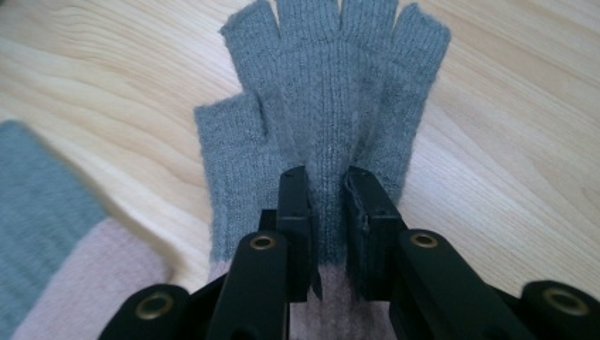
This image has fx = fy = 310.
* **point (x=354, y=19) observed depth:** 124 mm
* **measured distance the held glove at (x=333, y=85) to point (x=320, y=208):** 43 mm
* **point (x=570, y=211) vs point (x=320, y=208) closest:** point (x=320, y=208)
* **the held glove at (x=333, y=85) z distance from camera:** 107 mm
